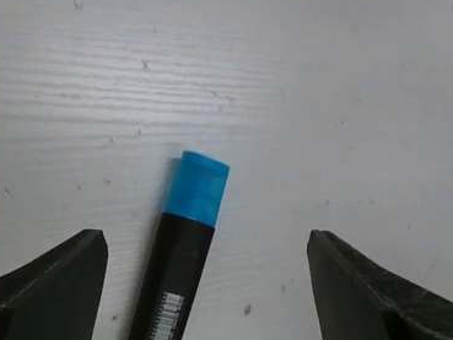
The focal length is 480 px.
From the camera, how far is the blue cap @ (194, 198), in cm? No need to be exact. 23 cm
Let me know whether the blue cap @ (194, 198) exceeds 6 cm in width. no
